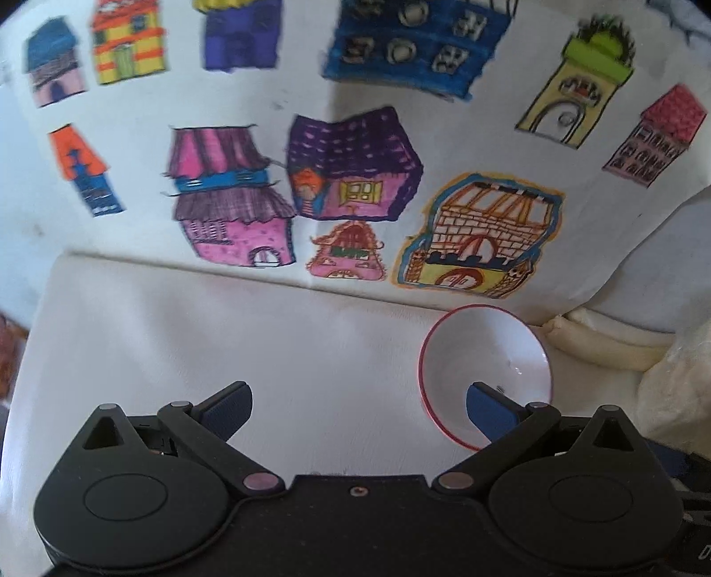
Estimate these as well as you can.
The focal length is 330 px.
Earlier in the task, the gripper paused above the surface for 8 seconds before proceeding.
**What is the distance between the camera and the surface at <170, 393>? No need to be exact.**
~0.18 metres

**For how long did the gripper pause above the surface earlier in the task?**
8 seconds

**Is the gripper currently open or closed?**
The gripper is open.

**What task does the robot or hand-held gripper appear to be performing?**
It appears to be positioning itself near a round white object with a red rim, possibly to handle it.

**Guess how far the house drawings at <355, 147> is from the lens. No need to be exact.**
~0.13 metres

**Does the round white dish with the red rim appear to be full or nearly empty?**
Nearly empty

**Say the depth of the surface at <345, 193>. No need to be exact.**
~0.16 metres

